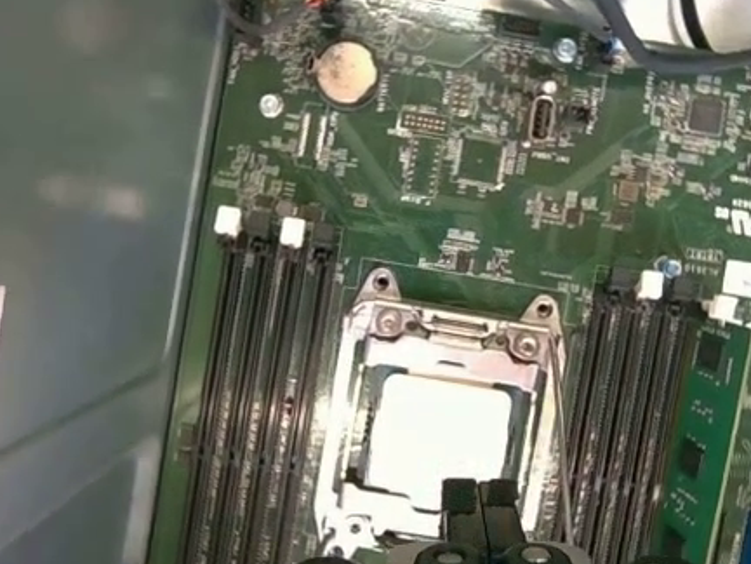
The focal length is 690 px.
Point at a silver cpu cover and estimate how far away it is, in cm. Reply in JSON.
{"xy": [442, 392], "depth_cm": 22.6}
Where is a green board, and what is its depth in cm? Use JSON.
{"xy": [431, 183], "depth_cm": 23.3}
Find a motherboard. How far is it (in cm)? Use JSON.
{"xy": [498, 251], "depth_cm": 23.4}
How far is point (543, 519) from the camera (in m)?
0.24
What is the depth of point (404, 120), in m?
0.23
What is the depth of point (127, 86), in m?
0.17
